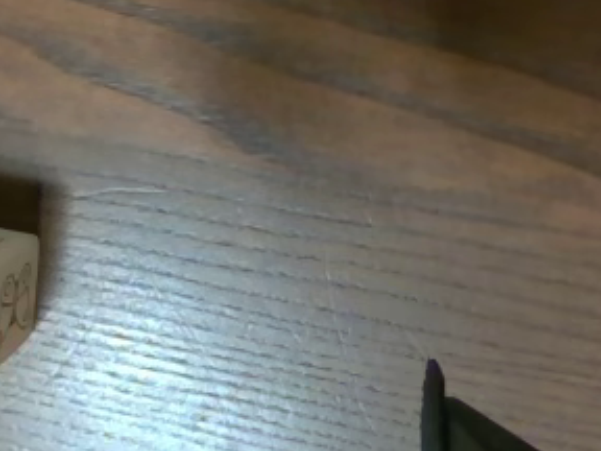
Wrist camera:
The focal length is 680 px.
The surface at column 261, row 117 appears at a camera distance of 16.0 cm.
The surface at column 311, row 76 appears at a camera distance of 15.8 cm.
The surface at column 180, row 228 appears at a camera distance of 16.7 cm.
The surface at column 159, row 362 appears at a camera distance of 17.6 cm.
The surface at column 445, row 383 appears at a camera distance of 17.6 cm.
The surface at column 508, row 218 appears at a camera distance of 16.6 cm.
